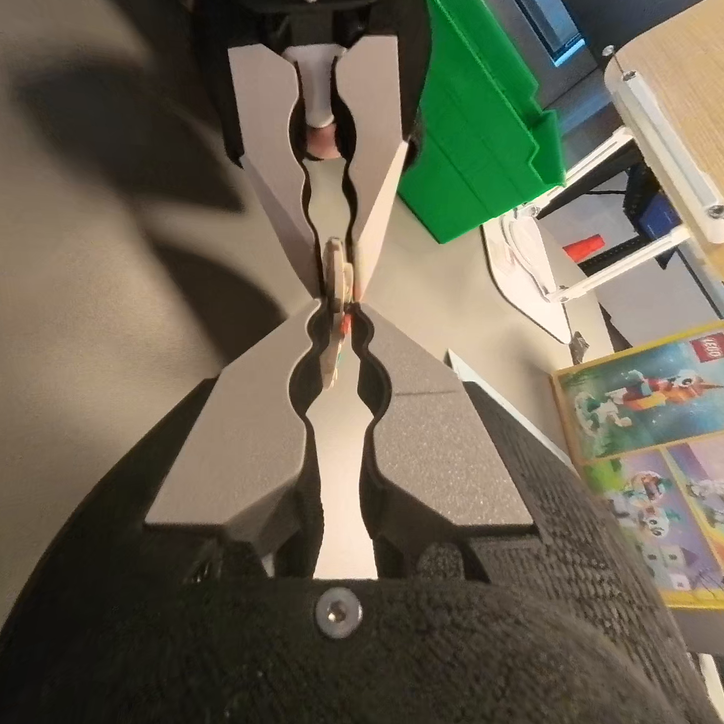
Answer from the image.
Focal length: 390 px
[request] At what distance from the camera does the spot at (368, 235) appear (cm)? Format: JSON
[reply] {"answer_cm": 15.2}
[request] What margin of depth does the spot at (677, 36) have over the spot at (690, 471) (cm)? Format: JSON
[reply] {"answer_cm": 10.0}
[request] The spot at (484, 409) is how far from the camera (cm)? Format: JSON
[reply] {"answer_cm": 8.9}
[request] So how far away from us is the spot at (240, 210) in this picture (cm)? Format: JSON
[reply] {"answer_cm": 19.9}
